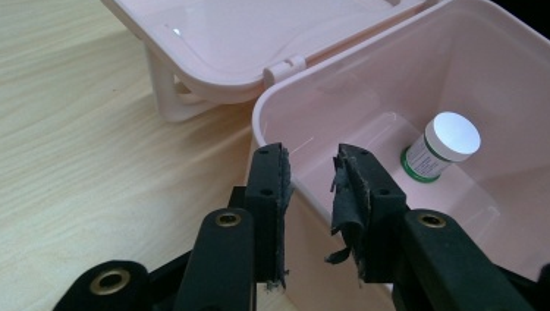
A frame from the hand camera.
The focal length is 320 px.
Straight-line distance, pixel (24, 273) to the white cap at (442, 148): 0.296 m.
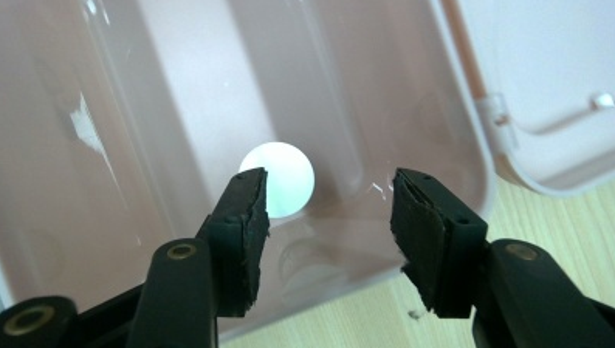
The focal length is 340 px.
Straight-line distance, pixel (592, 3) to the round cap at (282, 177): 0.167 m.
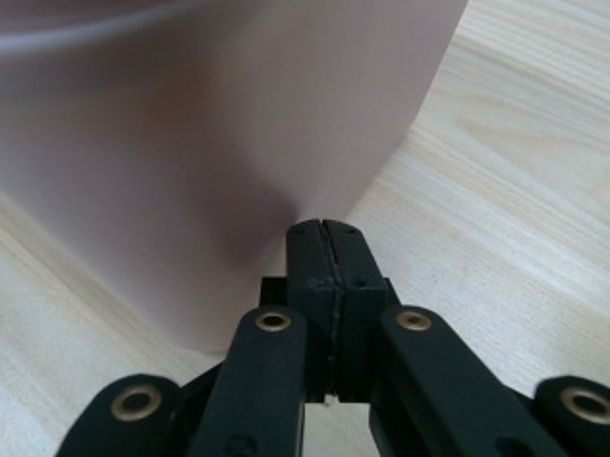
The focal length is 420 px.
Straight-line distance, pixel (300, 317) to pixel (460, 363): 0.026 m.
